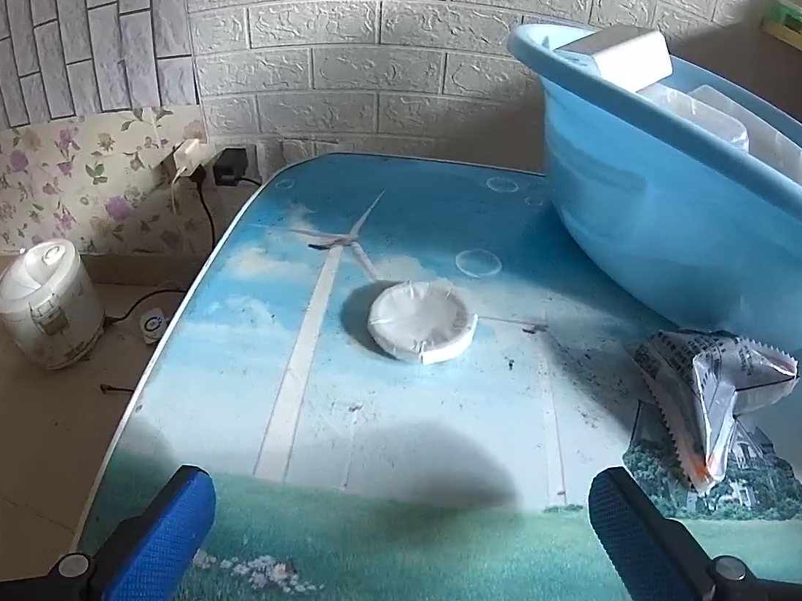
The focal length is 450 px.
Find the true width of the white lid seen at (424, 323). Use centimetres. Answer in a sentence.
A grasp on the white lid seen at (424, 323) requires a jaw opening of about 3.8cm.
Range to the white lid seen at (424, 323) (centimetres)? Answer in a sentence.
Measured from the camera, the white lid seen at (424, 323) is 15.8cm away.
